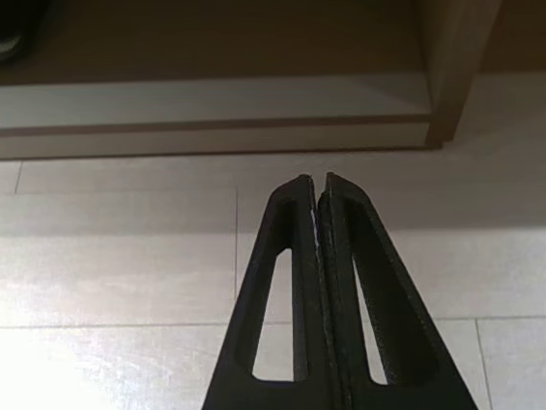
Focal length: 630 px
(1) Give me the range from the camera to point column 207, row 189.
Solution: 0.861 meters
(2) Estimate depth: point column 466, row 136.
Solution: 0.892 meters
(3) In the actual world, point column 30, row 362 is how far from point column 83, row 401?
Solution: 0.086 meters
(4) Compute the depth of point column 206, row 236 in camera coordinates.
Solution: 0.824 meters
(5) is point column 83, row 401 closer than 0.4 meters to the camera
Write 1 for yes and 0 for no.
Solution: 0
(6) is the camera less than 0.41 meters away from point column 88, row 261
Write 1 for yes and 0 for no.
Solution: 0
